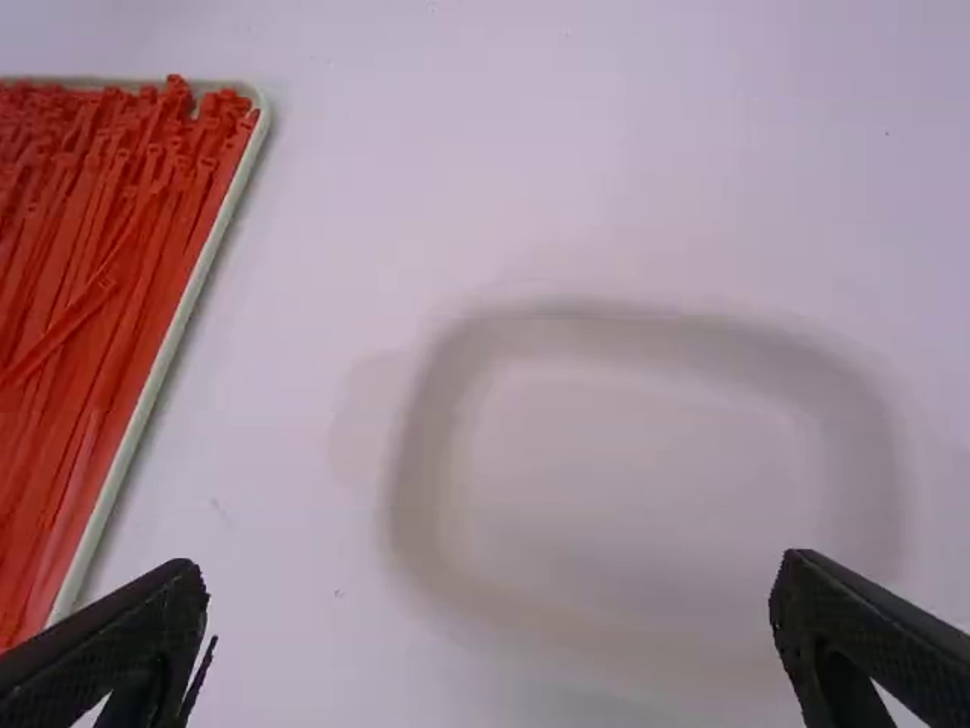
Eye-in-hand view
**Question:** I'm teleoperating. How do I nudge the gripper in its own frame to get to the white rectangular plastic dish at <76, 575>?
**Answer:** left by 7.5 inches; down by 5.1 inches; forward by 5.2 inches

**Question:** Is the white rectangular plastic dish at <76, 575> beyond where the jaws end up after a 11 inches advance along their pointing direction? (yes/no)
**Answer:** no

